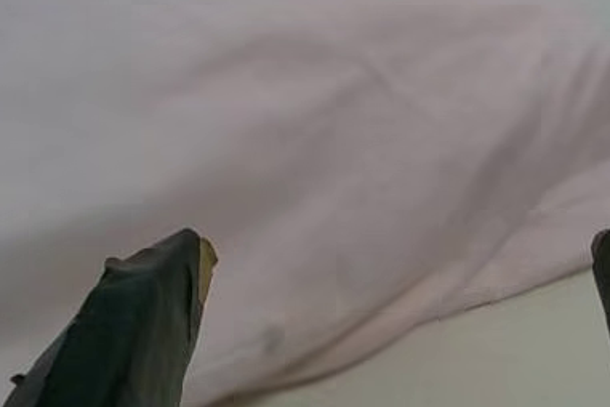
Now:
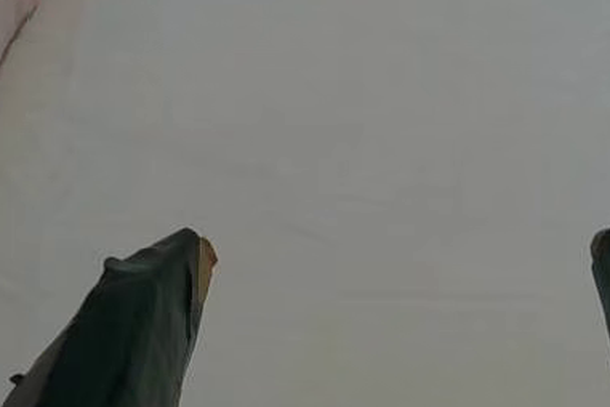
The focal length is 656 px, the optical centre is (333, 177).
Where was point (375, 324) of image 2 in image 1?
[373, 389]
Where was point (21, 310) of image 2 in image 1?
hidden
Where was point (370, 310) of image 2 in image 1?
[369, 375]
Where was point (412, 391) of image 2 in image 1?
out of view
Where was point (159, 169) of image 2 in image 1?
hidden
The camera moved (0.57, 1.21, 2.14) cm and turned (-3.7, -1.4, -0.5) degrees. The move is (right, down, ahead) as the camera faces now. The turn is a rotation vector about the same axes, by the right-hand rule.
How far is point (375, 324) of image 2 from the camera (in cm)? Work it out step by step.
In image 1: (373, 389)
Lens distortion: small
Without the rotation = (373, 389) rotated by (3.7, 1.4, 0.5) degrees = (387, 344)
Shift in y = 344 - 324 = 20 px
Pixels from centre = 344 - 177 = 167 px
Depth = (focal length * move down - pixels from centre * move ahead) / shift = (656 * 1.21 - 167 * 2.14) / 20 = (793.76 - 357.38) / 20 = 436.38 / 20 = 21.8 cm
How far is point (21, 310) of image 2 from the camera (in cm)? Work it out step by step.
In image 1: hidden, so can't triangulate
Depth by eye: about 20.9 cm
